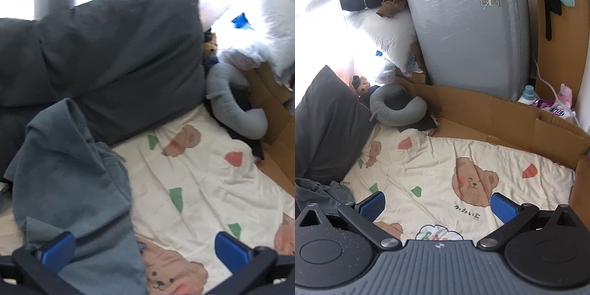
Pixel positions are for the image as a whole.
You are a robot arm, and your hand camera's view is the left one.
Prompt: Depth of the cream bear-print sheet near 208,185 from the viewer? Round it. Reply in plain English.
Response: The cream bear-print sheet near 208,185 has a depth from the camera of 64 cm.

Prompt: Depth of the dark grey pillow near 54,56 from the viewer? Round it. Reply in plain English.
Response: The dark grey pillow near 54,56 has a depth from the camera of 44 cm.

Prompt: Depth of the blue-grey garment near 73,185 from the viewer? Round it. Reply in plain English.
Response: The blue-grey garment near 73,185 has a depth from the camera of 45 cm.

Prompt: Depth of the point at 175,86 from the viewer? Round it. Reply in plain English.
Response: The point at 175,86 has a depth from the camera of 66 cm.

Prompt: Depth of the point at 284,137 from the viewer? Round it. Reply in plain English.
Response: The point at 284,137 has a depth from the camera of 78 cm.

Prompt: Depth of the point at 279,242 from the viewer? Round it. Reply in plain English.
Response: The point at 279,242 has a depth from the camera of 55 cm.

